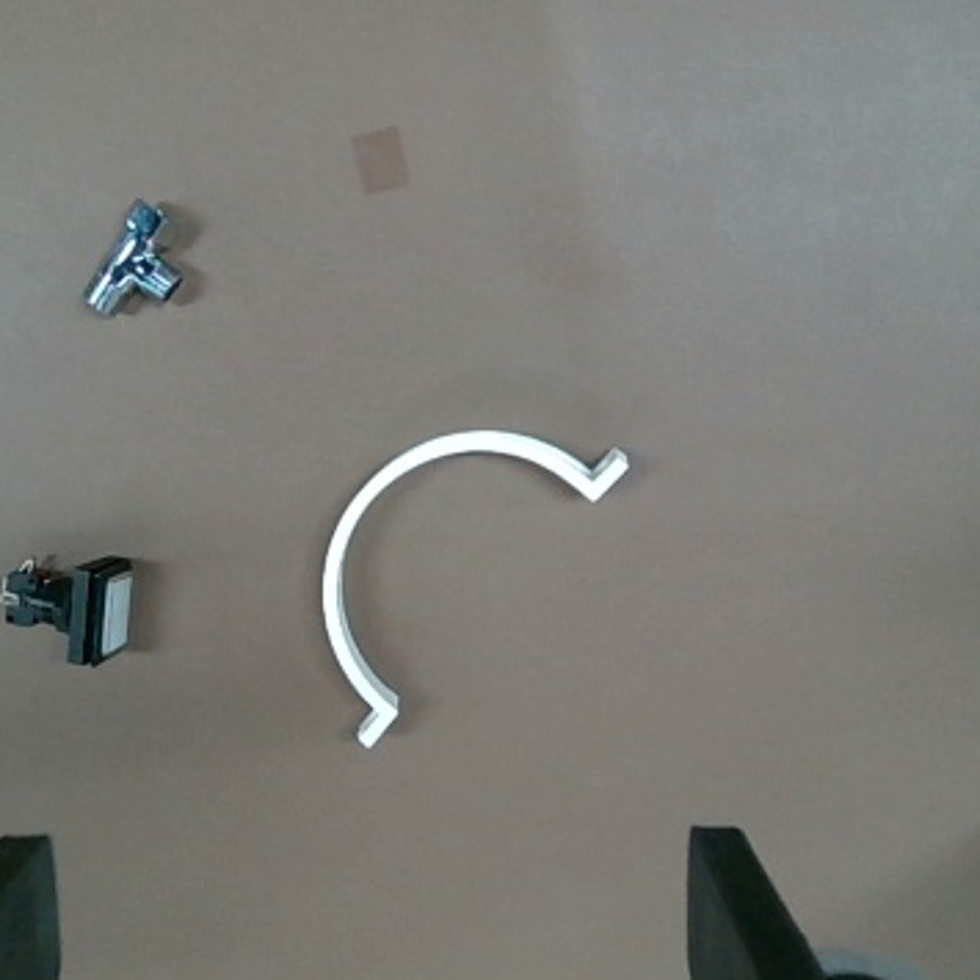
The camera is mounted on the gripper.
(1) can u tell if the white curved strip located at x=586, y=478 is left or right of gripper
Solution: right
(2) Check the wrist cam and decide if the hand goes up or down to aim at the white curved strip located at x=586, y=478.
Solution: up
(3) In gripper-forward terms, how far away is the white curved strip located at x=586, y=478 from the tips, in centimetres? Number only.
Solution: 37.1
